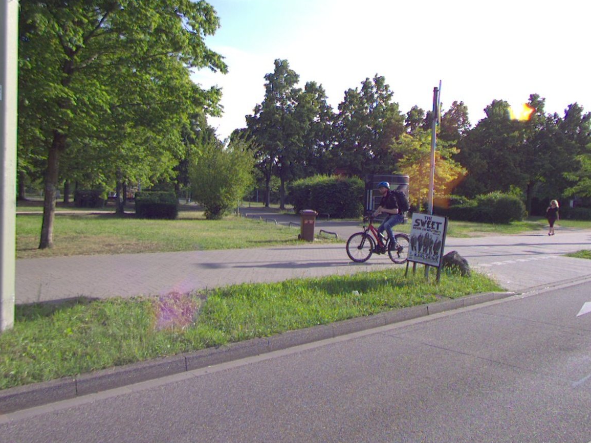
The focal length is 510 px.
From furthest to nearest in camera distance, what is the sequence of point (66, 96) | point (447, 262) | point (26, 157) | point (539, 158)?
point (539, 158), point (26, 157), point (447, 262), point (66, 96)

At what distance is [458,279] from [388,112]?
40938 mm

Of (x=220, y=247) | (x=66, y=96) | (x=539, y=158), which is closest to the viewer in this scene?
(x=66, y=96)

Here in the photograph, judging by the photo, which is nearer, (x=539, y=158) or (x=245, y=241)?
(x=245, y=241)

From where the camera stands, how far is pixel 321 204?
32827mm

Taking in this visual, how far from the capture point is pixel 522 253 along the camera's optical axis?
588 inches

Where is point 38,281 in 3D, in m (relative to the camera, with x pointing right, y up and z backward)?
(-3.74, -0.83, -7.18)

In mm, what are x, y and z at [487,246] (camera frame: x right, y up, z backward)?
(6030, -744, -16466)

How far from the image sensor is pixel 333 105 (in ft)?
180

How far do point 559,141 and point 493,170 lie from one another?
7858 millimetres

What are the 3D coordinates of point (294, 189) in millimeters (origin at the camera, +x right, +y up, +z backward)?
(-109, 2383, -38605)

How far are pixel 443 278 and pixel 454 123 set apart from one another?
49671mm

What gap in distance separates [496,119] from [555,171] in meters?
8.93

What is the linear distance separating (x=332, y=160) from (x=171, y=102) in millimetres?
47819

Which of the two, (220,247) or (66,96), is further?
(220,247)

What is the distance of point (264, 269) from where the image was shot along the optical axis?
9.27 metres

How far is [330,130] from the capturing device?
49590 millimetres

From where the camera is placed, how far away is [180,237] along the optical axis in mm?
14506

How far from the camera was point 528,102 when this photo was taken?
56.7 m

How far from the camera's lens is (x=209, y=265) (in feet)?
30.6

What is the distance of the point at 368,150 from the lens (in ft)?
163

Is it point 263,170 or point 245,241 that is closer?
point 245,241

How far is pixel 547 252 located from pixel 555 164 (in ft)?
139
